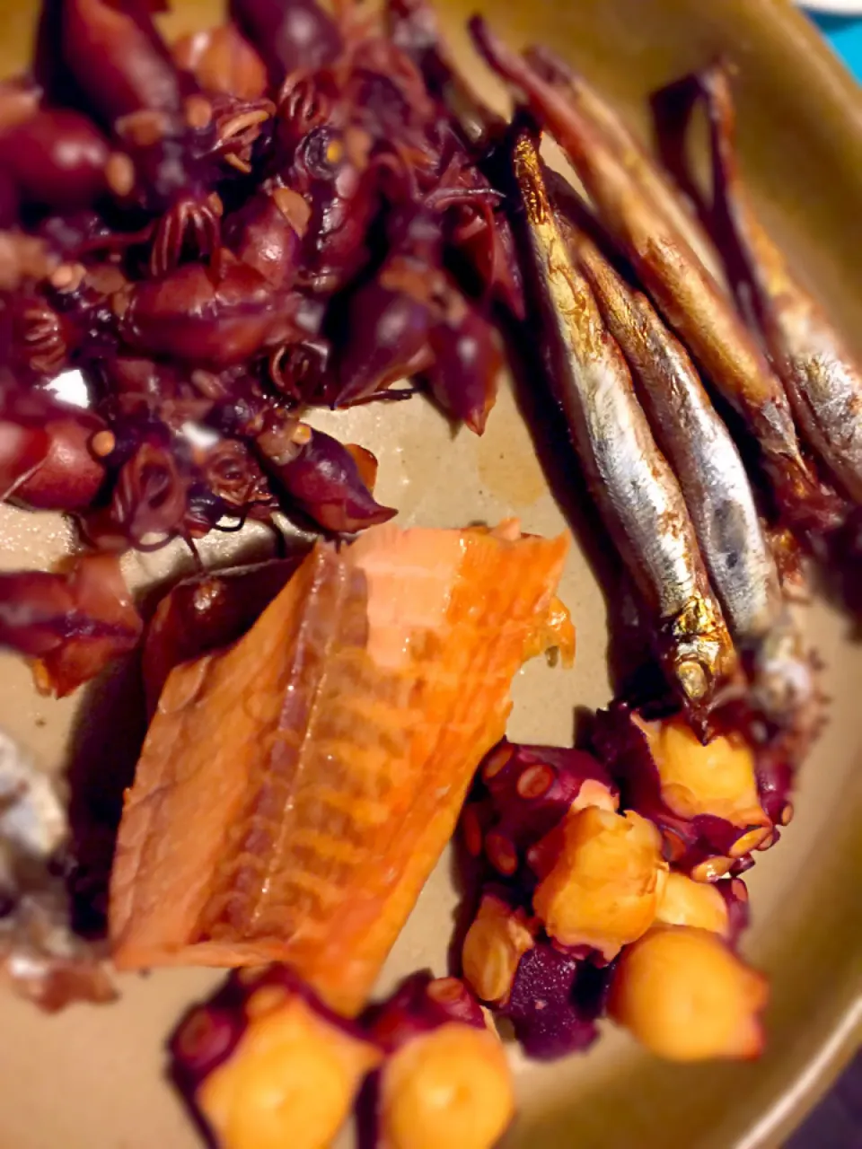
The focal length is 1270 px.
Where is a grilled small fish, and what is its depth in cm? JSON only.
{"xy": [623, 451], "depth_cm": 21.2}
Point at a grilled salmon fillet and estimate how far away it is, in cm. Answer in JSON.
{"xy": [328, 758], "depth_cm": 18.6}
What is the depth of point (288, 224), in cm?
19.1
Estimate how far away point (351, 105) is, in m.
0.195
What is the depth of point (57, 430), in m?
0.189
